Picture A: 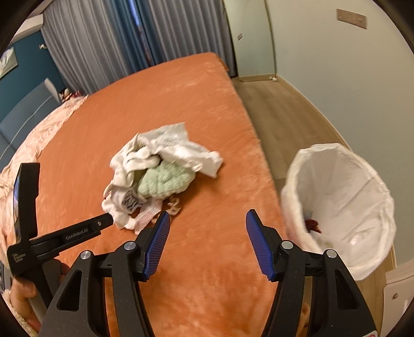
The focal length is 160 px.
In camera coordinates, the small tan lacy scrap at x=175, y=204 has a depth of 10 inches.
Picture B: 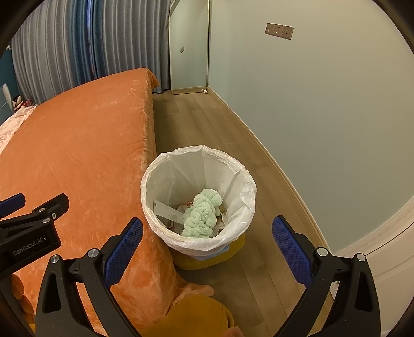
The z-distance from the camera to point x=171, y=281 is 11 inches.
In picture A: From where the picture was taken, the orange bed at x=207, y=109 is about 18 inches away.
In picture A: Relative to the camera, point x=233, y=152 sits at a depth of 13 inches.
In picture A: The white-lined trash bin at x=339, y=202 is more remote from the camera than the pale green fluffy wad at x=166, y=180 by 2 inches.
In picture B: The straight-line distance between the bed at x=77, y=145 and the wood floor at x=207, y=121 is 46 inches.
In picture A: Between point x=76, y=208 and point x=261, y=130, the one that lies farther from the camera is point x=261, y=130.
